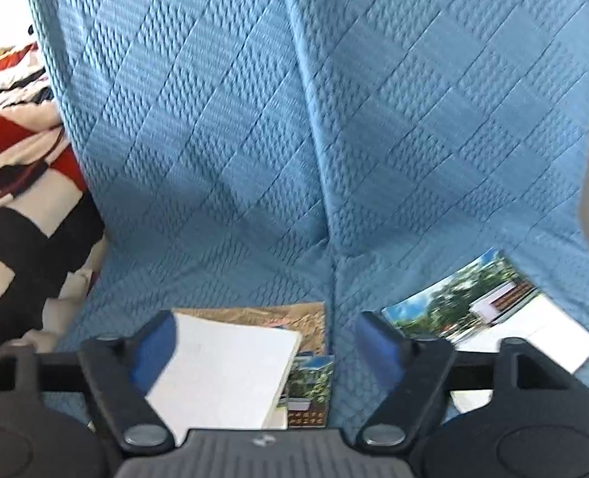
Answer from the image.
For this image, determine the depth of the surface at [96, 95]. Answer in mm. roughly 434 millimeters
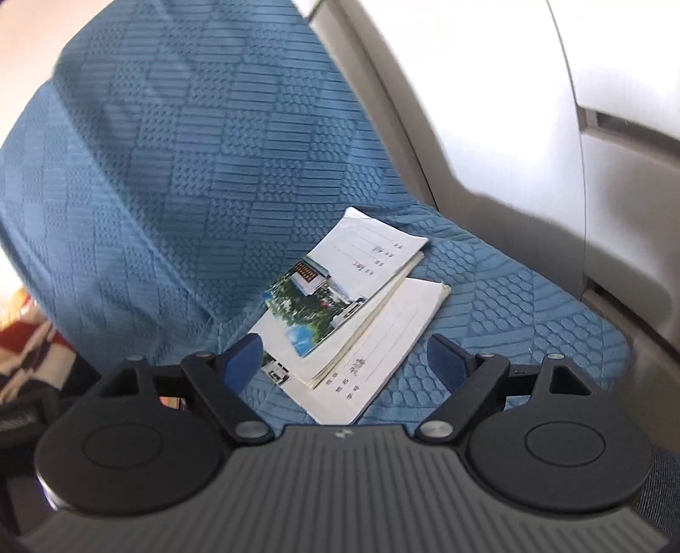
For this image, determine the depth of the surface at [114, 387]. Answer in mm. roughly 66 millimeters
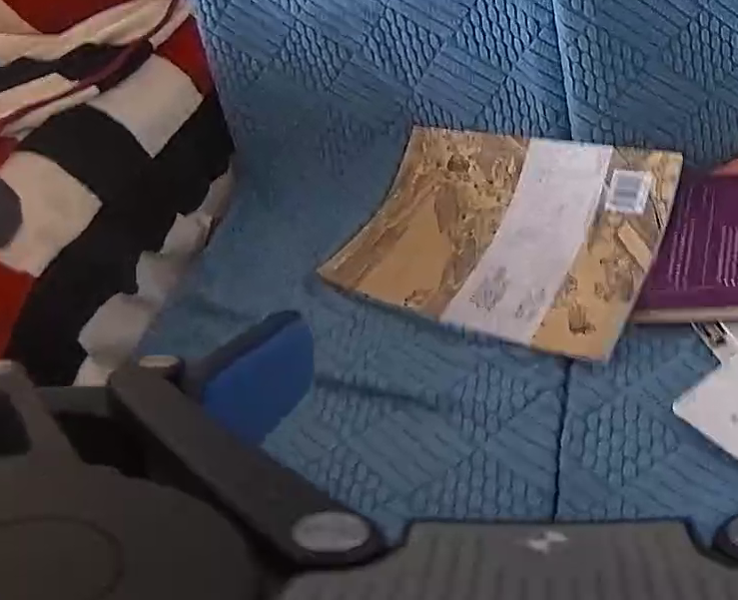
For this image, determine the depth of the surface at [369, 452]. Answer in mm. roughly 541 millimeters
